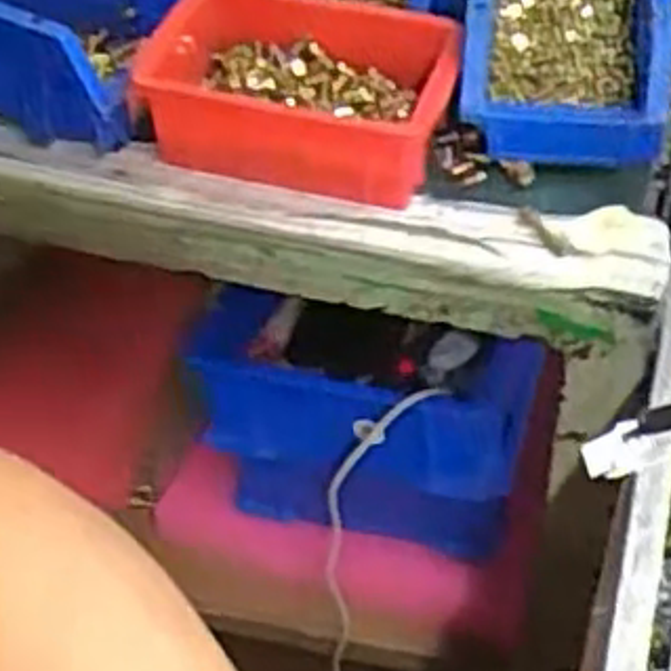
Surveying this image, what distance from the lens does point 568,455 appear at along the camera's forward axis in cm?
63.2

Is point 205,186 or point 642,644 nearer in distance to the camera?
point 642,644

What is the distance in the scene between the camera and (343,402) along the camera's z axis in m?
0.736

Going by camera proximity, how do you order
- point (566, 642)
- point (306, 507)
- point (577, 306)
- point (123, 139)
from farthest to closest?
point (306, 507)
point (566, 642)
point (123, 139)
point (577, 306)

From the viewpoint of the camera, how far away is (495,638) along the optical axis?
794mm

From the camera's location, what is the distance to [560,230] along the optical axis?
1.872 feet

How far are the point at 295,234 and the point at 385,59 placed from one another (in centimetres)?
11.2

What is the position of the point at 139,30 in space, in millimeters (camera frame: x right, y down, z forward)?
(-103, -161, 652)

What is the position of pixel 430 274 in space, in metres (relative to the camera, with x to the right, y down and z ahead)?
(0.044, -0.029, 0.566)

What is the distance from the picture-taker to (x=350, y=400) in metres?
0.732

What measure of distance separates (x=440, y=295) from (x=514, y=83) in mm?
123

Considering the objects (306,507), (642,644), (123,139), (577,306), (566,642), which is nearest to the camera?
(642,644)

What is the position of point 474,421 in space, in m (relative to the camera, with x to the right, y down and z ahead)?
(0.081, 0.050, 0.701)

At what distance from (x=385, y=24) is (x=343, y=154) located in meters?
0.085

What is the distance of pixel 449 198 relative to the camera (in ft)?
1.957

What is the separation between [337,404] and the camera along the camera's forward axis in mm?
738

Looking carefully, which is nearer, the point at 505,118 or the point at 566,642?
the point at 505,118

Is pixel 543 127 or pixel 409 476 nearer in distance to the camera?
pixel 543 127

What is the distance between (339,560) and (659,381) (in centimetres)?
34.6

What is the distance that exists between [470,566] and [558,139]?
1.142ft

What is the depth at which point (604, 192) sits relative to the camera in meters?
0.580

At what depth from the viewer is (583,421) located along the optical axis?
0.599 metres

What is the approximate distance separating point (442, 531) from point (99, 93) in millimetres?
396
